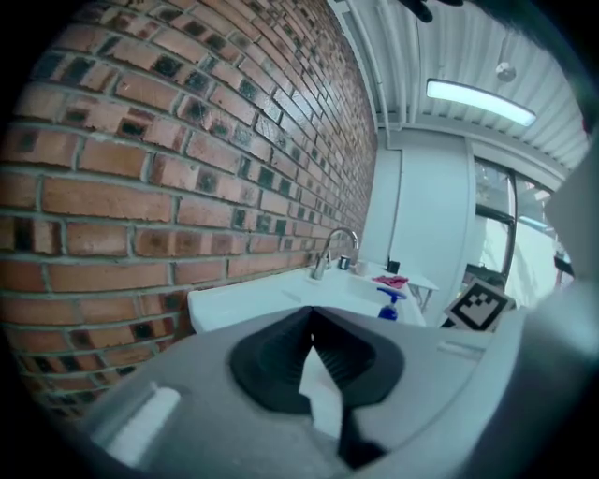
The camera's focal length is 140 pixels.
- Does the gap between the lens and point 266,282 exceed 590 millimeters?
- No.
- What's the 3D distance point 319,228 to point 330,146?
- 400 millimeters.
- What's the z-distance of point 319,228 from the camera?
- 678 millimeters.
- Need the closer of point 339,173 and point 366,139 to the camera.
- Point 339,173.
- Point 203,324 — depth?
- 205 millimeters.
